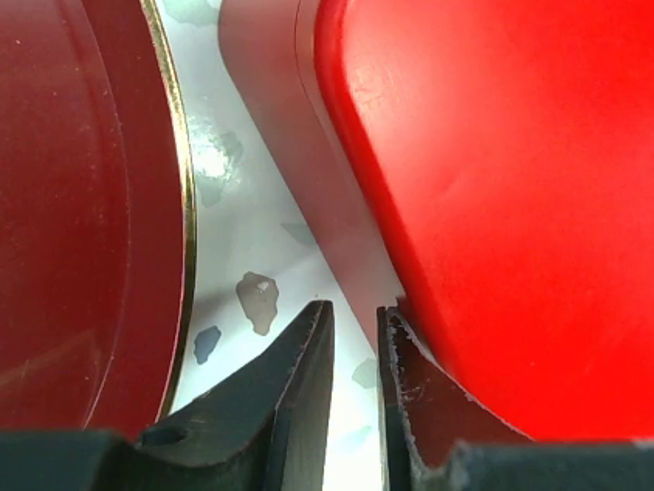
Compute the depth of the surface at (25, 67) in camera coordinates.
0.135 metres.
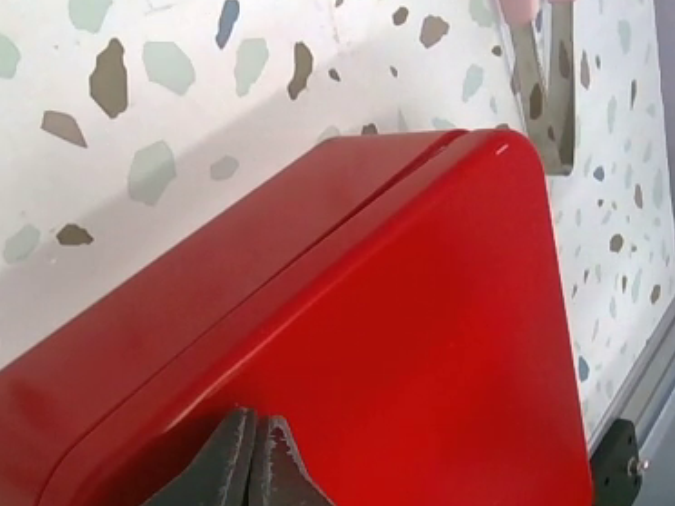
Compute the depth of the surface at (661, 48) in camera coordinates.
0.538 metres.
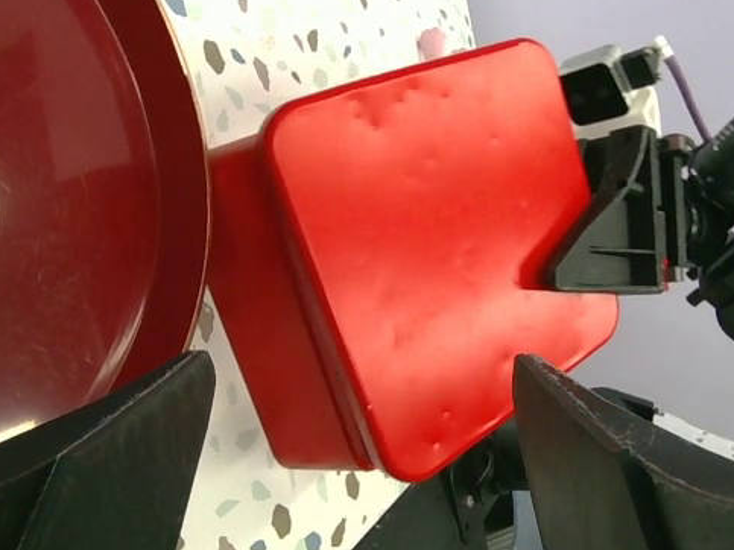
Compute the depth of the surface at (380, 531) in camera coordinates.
0.404 metres.
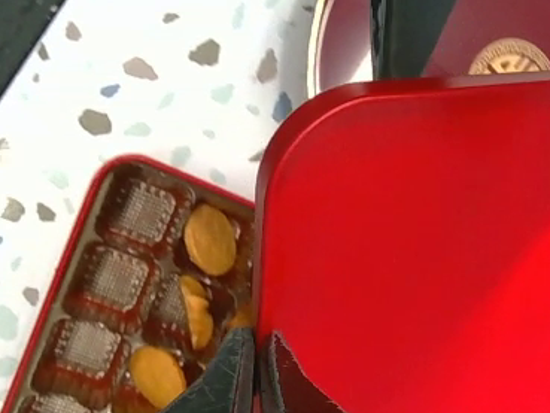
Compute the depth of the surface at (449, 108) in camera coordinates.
0.141 metres.
